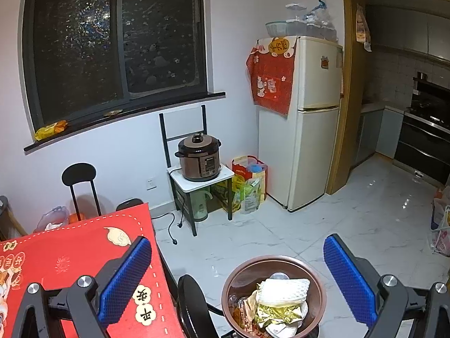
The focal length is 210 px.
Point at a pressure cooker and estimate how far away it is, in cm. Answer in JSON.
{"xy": [199, 160], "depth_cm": 130.7}
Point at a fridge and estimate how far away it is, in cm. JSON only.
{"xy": [306, 117], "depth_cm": 134.6}
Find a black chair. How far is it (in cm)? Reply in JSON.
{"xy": [199, 316], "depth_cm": 38.0}
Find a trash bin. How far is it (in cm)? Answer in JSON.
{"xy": [273, 302], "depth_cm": 43.6}
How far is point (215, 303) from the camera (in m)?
1.07
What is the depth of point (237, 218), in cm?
171.6
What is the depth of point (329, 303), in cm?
100.7
